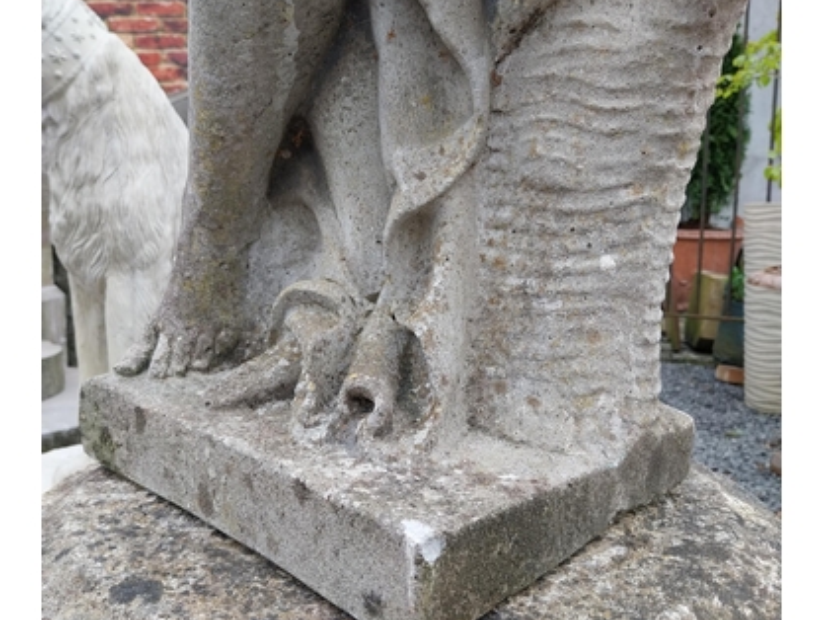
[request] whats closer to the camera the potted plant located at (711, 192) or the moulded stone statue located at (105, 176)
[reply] the moulded stone statue
